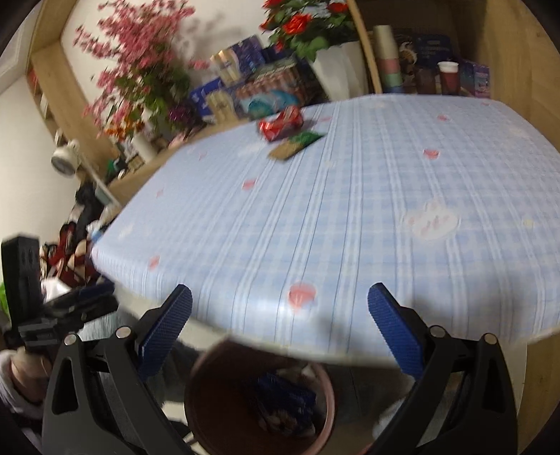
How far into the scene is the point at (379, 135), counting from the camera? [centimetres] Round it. 33 cm
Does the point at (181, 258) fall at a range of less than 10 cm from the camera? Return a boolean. False
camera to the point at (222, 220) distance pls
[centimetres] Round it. 32 cm
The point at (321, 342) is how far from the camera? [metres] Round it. 0.16 m
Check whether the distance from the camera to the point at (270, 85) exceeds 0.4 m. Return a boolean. True
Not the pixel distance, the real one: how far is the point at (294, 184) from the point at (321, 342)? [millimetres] 220 mm
